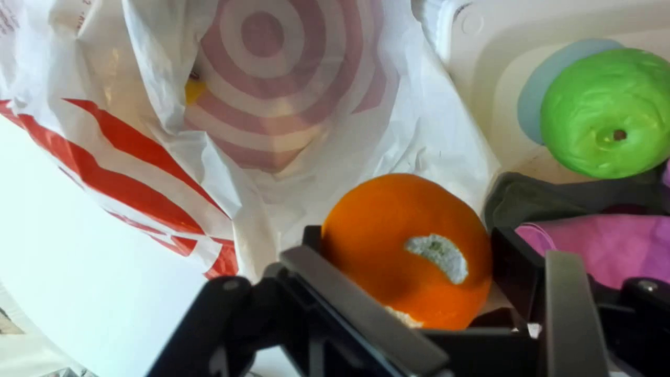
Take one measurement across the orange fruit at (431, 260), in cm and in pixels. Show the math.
Actual size: about 6.7 cm
Opposite edges: (348, 192), (484, 303)
Size in the image = sqrt((484 - 348)^2 + (303 - 192)^2) = 176 px
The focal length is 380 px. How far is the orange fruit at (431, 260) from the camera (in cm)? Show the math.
Depth = focal length * actual size / size in the image = 380 * 6.7 / 176 = 14.5 cm
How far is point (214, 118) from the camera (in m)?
0.437
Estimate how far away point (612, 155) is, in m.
0.237
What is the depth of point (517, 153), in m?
0.311
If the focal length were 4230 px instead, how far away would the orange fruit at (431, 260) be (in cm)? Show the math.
Depth = focal length * actual size / size in the image = 4230 * 6.7 / 176 = 161.0 cm
